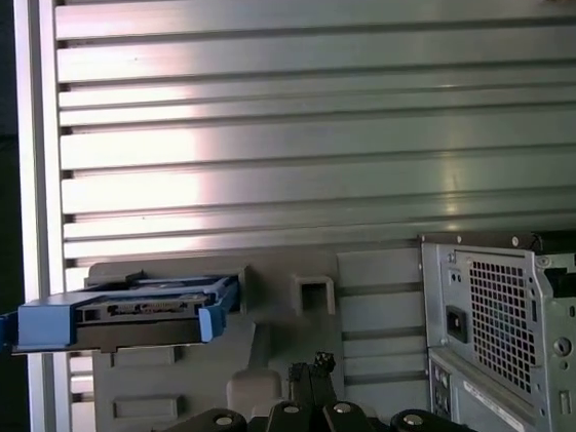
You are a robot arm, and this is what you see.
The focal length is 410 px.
Question: How far is pixel (323, 52) from where the picture was taken, in inches? Digits only.
Answer: 14.6

Question: Work out how far pixel (4, 129) is from pixel (323, 52). [inches] Digits only.
Answer: 46.0

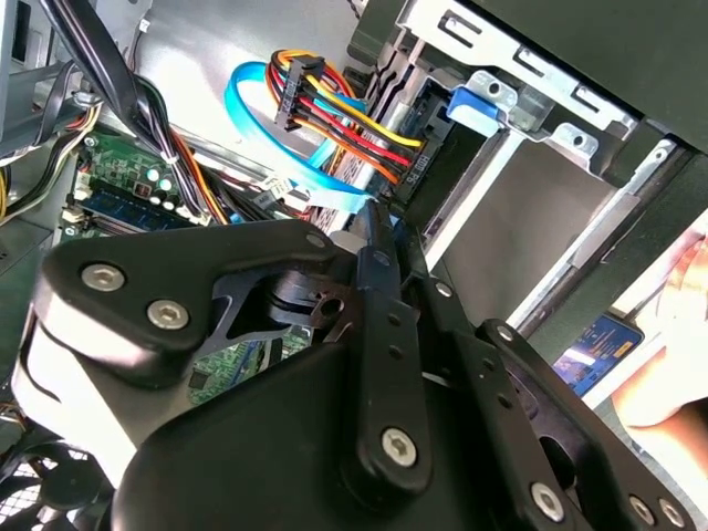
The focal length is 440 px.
Question: How far is pixel (453, 335) from where the picture was taken, in inches? Digits only.
Answer: 4.0

Question: Work out how far pixel (330, 403) is from pixel (266, 412). [inches] Digits only.
Answer: 0.5

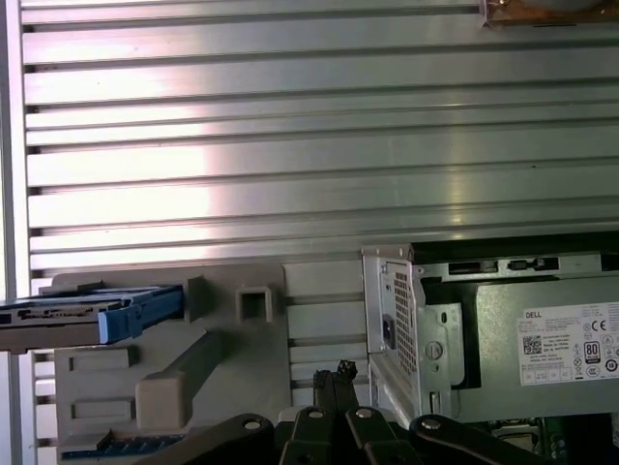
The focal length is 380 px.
Question: How far is pixel (160, 224) from where the picture was taken, in inches? Digits only.
Answer: 14.4

Question: Work out how far pixel (160, 224) is from pixel (390, 287). [inches] Digits only.
Answer: 8.8

